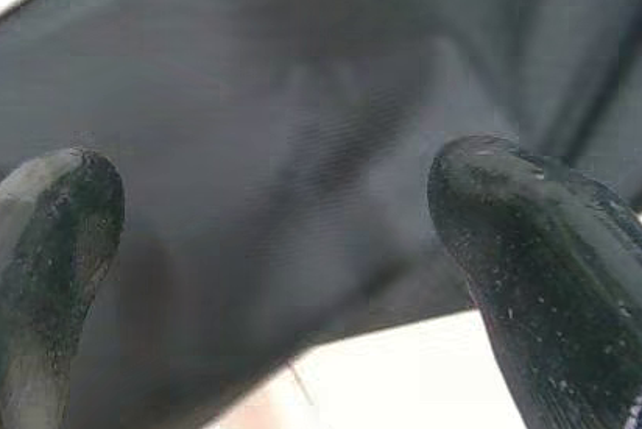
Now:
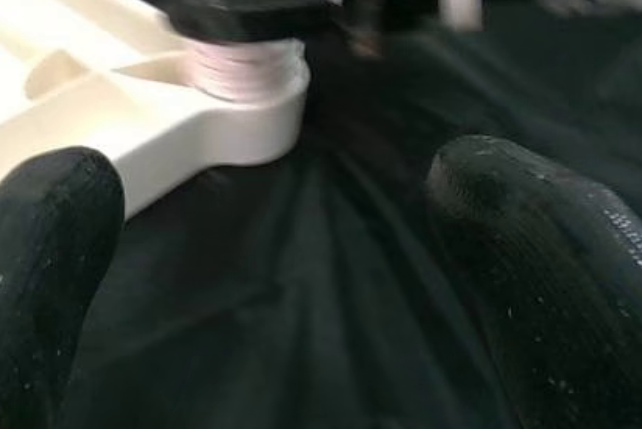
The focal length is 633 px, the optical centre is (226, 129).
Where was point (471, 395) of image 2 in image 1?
out of view
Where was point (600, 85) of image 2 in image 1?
out of view
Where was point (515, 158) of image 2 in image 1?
on the gripper
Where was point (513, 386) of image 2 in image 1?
on the gripper
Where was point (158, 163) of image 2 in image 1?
out of view
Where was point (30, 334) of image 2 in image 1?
on the gripper
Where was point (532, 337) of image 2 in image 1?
on the gripper
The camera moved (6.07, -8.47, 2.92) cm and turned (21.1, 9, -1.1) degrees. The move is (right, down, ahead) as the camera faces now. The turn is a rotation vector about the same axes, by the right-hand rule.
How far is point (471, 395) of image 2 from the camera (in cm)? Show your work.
Same point in image 1: out of view, so can't triangulate
Depth by eye ≈ 18.3 cm
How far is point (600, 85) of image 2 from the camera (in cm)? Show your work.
Same point in image 1: out of view, so can't triangulate
Depth by eye ≈ 30.2 cm
